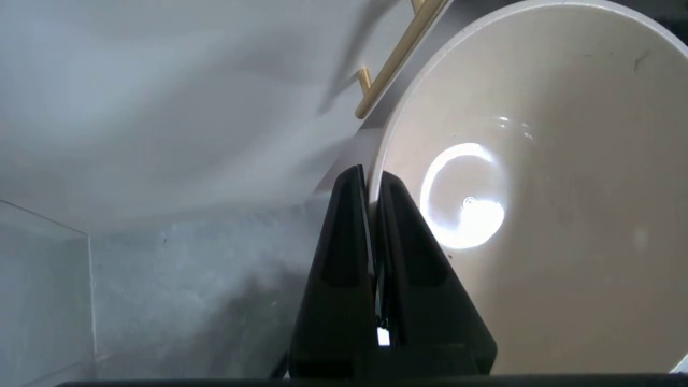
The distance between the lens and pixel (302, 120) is 352 mm.
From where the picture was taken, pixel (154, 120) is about 280 mm away.
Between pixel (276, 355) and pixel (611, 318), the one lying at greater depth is pixel (276, 355).
